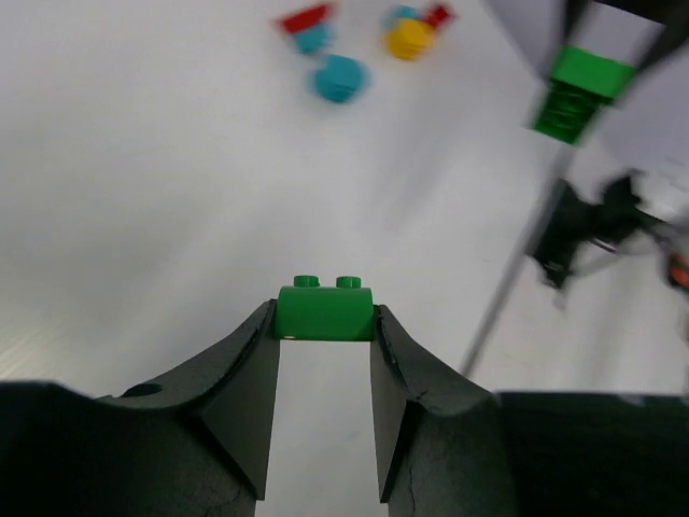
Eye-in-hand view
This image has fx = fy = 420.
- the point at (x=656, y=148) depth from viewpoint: 792 mm.
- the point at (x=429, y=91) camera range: 592 mm.
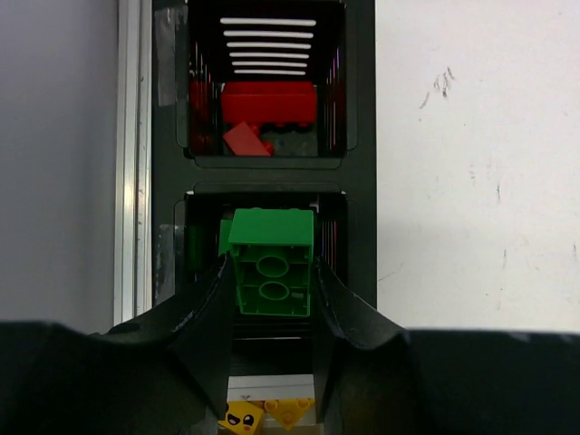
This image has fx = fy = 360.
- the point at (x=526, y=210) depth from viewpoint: 306 mm.
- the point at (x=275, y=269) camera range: 141 mm.
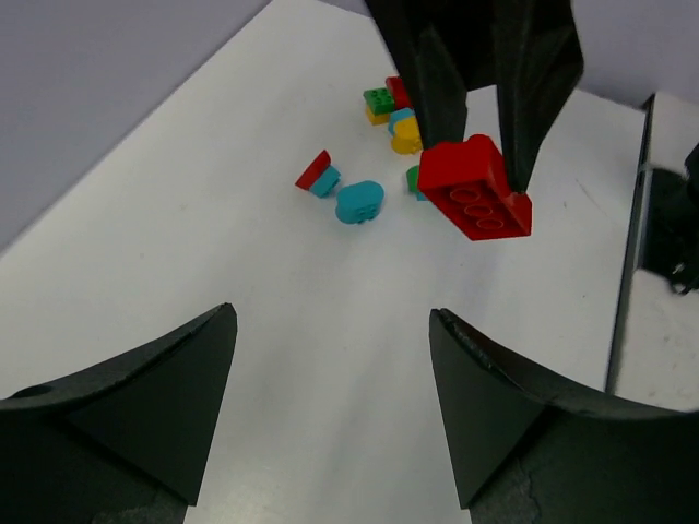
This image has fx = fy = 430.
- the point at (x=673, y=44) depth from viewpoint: 670 mm.
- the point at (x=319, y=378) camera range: 457 mm.
